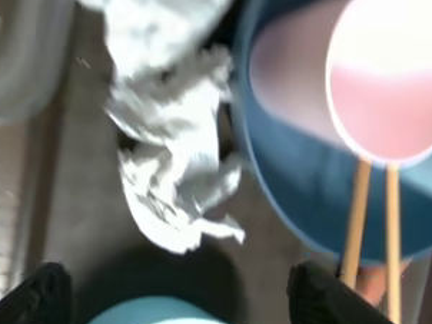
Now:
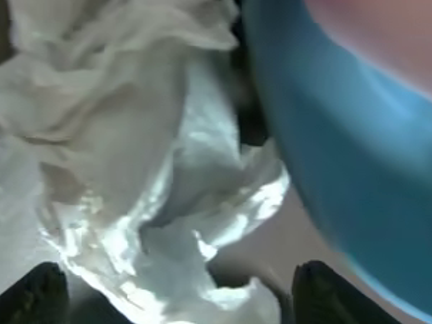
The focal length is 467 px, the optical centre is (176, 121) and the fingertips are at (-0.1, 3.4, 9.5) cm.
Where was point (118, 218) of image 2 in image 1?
[167, 173]
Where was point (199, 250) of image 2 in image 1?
[196, 208]
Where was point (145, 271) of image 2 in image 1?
[177, 203]
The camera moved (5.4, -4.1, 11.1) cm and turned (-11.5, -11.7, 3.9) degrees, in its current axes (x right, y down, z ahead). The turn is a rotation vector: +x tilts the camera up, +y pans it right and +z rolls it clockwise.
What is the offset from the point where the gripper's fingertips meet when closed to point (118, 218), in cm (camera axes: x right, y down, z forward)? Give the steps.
In image 1: (167, 173)
Lens distortion: small
Corrected for the turn = (167, 173) rotated by (11.5, 11.7, -3.9) degrees = (264, 76)
Disparity in x = 264 - 118 = 146 px
Pixels from centre = 264 - 176 = 88 px
Depth = (focal length * move right - pixels from centre * move ahead) / disparity = (467 * 5.4 - 88 * 11.1) / 146 = (2521.8 - 976.8) / 146 = 1545 / 146 = 10.6 cm
Right of the camera = (x - centre x) * depth / focal length = (118 - 176) * 10.6 / 467 = -1.3 cm
Down from the camera = (y - centre y) * depth / focal length = (218 - 121) * 10.6 / 467 = 2.2 cm
From the fingertips = (right, down, depth) - fingertips = (-1.3, 2.2, 10.6) - (-0.1, 3.4, 9.5) = (-1.2, -1.2, 1.1) cm
Would the fingertips close on that exact spot? maybe
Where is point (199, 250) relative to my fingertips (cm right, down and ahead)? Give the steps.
In image 1: (196, 208)
Lens distortion: small
Corrected for the turn = (196, 208) rotated by (11.5, 11.7, -3.9) degrees = (296, 109)
Disparity in y = 109 - 250 = -141 px
Pixels from centre = 109 - 121 = -12 px
Depth = (focal length * move down - pixels from centre * move ahead) / disparity = (467 * (-4.1) - (-12) * 11.1) / (-141) = (-1914.7 - (-133.2)) / (-141) = -1781.5 / (-141) = 12.6 cm
Right of the camera = (x - centre x) * depth / focal length = (199 - 176) * 12.6 / 467 = 0.6 cm
Down from the camera = (y - centre y) * depth / focal length = (250 - 121) * 12.6 / 467 = 3.5 cm
From the fingertips = (right, down, depth) - fingertips = (0.6, 3.5, 12.6) - (-0.1, 3.4, 9.5) = (0.7, 0.1, 3.1) cm
Would the fingertips close on that exact spot? no
